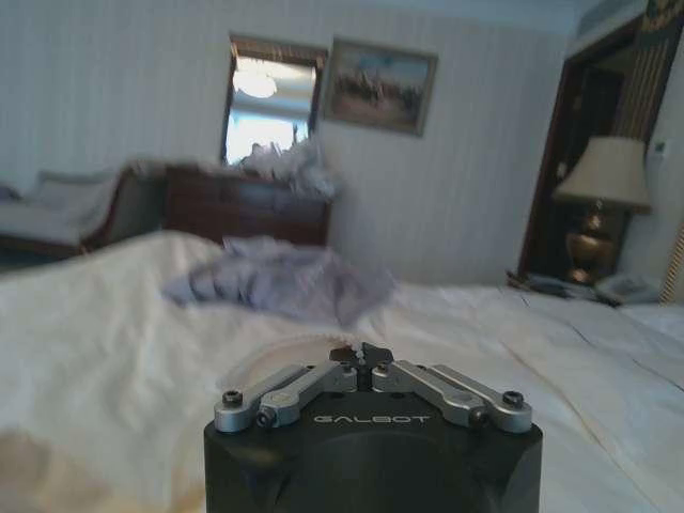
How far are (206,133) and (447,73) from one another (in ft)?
6.152

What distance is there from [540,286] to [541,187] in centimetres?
154.8

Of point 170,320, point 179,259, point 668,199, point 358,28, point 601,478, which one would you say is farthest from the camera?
point 358,28

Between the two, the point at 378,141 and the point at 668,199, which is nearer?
the point at 668,199

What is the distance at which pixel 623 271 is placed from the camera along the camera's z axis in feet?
6.803

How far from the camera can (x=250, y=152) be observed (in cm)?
298.0

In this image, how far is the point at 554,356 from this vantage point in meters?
0.763

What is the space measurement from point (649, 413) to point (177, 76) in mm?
3429

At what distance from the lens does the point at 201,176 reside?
2823mm

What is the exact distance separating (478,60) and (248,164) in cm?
187.0

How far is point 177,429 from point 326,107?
3.027 metres

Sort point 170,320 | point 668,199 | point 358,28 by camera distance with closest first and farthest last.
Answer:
point 170,320, point 668,199, point 358,28

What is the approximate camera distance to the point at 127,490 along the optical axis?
358 millimetres

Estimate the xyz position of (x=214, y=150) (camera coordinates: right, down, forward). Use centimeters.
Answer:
(-94.7, -84.4, 321.2)

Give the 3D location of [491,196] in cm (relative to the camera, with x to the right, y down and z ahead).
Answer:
(119.6, -49.4, 323.9)

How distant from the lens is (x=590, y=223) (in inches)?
79.37

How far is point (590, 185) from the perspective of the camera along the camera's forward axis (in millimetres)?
1903

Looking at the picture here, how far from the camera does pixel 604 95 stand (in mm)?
2890

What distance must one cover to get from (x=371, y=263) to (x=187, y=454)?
9.764 feet

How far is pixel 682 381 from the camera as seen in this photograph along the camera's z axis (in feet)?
2.232

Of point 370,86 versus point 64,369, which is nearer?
point 64,369

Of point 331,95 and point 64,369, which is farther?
point 331,95

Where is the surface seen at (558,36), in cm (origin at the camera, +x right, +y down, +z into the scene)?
(163.1, -164.4, 304.7)
